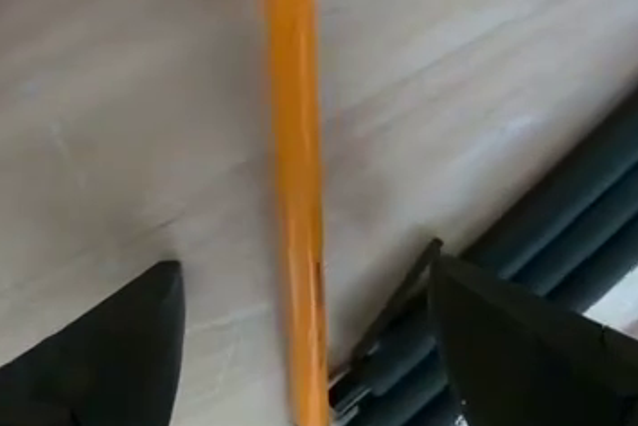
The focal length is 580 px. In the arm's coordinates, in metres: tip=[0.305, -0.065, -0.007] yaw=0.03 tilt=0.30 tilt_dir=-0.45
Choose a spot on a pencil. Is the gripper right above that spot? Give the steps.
Pencil: at (292, 151)
Going straight down, the gripper lands at: (301, 275)
Offset right in the picture ≈ -0.004 m
Offset up in the picture ≈ 0.027 m
Picture right, in the arm's axes = (cos(yaw), sin(yaw)) = (cos(0.03), sin(0.03)) = (1.000, 0.030)
Picture up, in the arm's axes = (-sin(yaw), cos(yaw)) = (-0.030, 1.000)
Move = offset right × picture right + offset up × picture up = -0.004 × (1.000, 0.030) + 0.027 × (-0.030, 1.000) = (-0.005, 0.027) m
Target = tip + move = (0.305, -0.065) + (-0.005, 0.027) = (0.300, -0.038) m
Distance to move = √((-0.005)² + 0.027²) = 0.027 m
Lined up (within 0.02 m)? 0.027 ≥ 0.02, so no
